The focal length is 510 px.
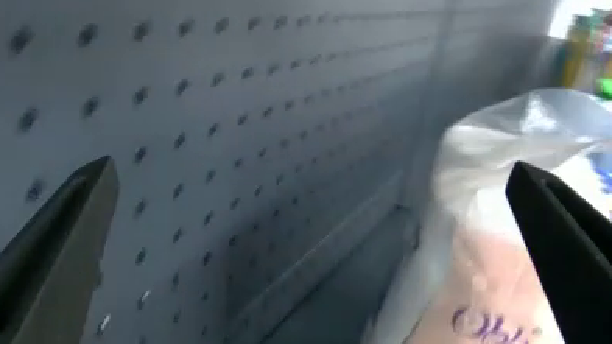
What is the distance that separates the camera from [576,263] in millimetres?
100

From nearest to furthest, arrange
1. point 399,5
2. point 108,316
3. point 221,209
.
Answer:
point 108,316, point 221,209, point 399,5

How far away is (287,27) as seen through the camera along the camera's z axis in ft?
1.05

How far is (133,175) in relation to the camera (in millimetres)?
237

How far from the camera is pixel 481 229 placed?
19.3 cm

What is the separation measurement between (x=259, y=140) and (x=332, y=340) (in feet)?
0.57

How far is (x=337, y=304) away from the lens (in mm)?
446

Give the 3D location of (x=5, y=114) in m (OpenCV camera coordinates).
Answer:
(-0.104, -0.020, 0.174)

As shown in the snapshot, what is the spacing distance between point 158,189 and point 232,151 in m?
0.06

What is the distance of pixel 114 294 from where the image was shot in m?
0.24

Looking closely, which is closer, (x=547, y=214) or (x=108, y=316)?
(x=547, y=214)

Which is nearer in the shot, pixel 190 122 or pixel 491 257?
pixel 491 257

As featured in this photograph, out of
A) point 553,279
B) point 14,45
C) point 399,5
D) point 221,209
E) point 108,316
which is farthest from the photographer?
point 399,5

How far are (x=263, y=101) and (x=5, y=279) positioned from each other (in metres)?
0.25

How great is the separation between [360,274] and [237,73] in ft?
0.91

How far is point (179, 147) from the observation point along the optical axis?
261mm

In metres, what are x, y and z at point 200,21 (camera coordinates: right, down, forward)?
(-0.050, -0.072, 0.250)

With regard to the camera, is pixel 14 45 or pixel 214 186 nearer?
pixel 14 45

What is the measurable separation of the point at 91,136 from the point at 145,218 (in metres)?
0.06

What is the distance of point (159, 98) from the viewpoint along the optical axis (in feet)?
0.79

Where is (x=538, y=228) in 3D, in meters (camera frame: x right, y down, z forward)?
(0.051, 0.012, 0.115)

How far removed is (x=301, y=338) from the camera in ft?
1.29
